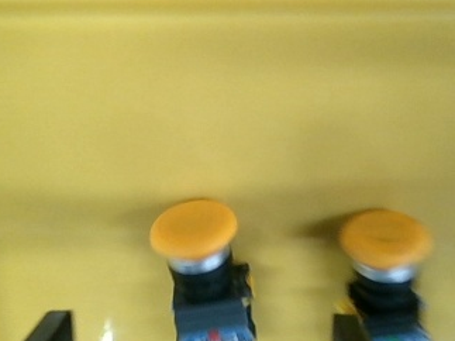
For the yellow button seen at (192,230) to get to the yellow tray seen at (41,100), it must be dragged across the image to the left.
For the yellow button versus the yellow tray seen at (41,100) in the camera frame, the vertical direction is down.
